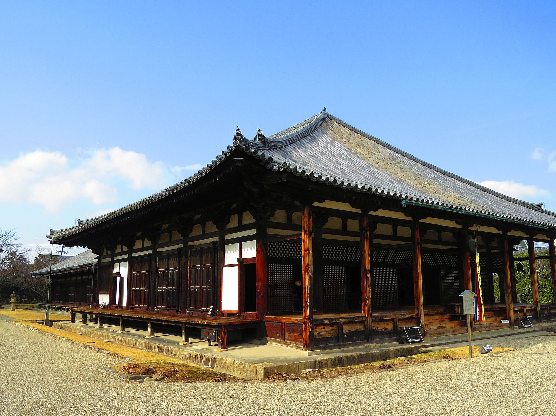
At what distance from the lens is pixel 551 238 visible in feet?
50.6

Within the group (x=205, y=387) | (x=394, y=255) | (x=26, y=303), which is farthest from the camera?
(x=26, y=303)

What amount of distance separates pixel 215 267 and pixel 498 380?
743 cm

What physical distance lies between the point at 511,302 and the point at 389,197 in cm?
676

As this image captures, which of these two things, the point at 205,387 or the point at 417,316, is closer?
the point at 205,387

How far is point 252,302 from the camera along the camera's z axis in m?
10.5

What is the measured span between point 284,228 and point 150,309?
23.5 feet

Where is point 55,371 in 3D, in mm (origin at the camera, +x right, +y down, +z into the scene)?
(-4231, 3115, 7921)

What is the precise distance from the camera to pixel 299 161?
962 cm

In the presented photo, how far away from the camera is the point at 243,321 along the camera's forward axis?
9249mm

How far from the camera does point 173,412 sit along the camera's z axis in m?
4.80

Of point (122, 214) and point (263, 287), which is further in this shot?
point (122, 214)

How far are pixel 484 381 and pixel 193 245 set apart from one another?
8.83 m

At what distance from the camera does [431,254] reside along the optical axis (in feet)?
46.2

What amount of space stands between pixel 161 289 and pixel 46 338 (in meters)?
3.93

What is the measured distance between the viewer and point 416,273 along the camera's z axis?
10538 mm

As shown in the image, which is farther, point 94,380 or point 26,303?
point 26,303

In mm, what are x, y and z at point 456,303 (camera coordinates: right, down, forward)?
(5395, 2907, 12304)

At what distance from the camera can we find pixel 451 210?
425 inches

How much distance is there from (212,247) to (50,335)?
295 inches

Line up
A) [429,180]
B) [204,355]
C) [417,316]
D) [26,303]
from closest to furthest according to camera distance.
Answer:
1. [204,355]
2. [417,316]
3. [429,180]
4. [26,303]

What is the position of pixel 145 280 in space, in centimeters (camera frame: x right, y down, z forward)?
(-495, 272, 1561)

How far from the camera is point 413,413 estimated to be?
177 inches
